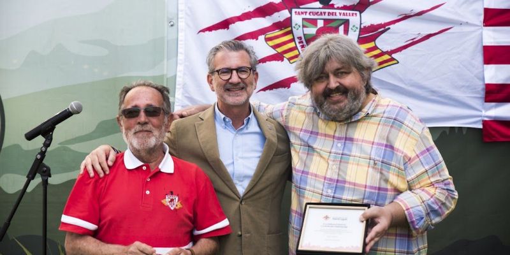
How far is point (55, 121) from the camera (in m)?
2.820
